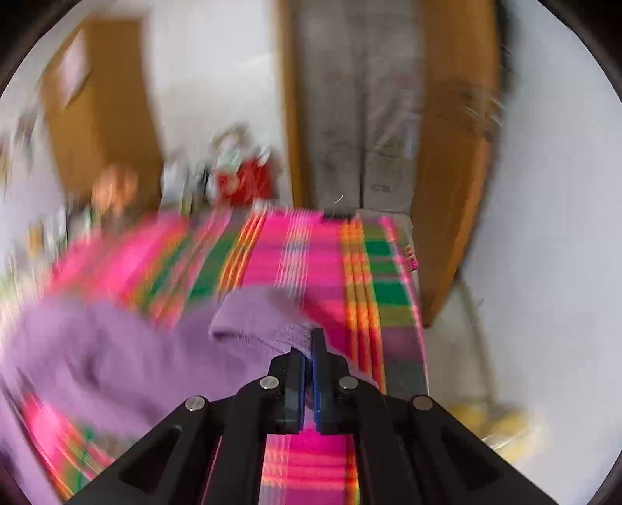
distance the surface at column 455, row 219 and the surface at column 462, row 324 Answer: Roughly 0.528m.
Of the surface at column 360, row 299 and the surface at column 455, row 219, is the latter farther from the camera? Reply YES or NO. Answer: YES.
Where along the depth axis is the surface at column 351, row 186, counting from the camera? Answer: It's 1.681m away.
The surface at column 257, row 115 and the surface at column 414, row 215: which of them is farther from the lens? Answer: It would be the surface at column 414, row 215.
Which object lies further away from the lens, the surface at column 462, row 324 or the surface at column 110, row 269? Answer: Looks like the surface at column 462, row 324.
